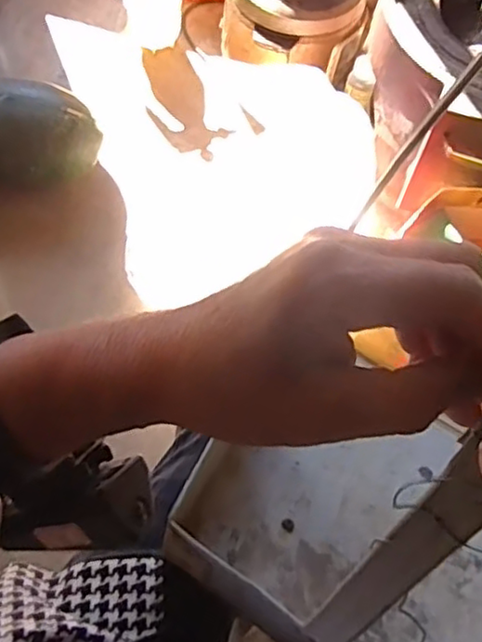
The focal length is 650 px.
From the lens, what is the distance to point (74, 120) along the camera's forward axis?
3.754 ft

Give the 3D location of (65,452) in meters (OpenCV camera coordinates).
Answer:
(-0.069, 0.050, 0.256)

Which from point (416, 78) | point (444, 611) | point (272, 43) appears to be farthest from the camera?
point (272, 43)

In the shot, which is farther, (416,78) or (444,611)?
(416,78)

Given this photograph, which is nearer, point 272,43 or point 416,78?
point 416,78

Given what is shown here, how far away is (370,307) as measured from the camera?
0.633 feet

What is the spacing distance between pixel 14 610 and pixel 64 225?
881mm

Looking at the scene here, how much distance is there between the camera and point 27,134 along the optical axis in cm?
113.4

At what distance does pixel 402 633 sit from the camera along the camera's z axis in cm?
53.2

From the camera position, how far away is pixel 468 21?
3.575ft

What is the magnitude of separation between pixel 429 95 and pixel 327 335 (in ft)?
2.88

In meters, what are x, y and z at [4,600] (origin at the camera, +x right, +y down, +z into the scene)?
(-0.166, 0.192, 0.466)

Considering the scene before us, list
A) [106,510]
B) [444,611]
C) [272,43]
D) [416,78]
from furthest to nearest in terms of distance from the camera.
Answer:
1. [272,43]
2. [416,78]
3. [444,611]
4. [106,510]

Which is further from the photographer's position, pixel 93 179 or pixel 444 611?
pixel 93 179

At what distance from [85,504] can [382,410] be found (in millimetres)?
126

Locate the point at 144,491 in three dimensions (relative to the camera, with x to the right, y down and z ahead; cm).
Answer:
(-4.2, 7.1, 28.2)

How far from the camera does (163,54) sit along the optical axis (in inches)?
55.70

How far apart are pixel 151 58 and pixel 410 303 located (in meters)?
1.37

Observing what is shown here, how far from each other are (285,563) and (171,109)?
106.4cm

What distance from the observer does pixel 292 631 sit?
469 mm

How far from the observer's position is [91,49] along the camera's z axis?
140.0 centimetres

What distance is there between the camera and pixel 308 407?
0.20m

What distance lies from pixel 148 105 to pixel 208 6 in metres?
0.29
